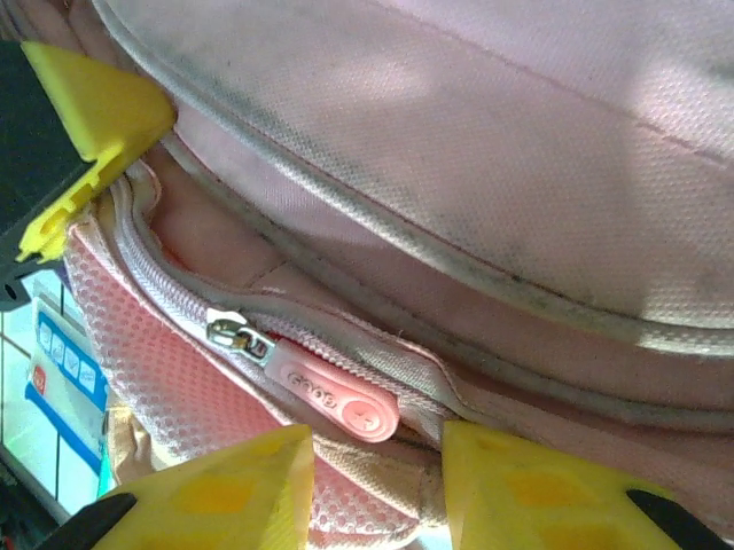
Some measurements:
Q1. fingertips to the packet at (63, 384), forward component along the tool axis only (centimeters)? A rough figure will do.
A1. 17 cm

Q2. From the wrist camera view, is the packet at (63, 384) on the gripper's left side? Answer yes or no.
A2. yes

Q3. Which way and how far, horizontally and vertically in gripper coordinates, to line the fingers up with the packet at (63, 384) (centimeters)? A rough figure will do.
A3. left by 21 cm / down by 13 cm

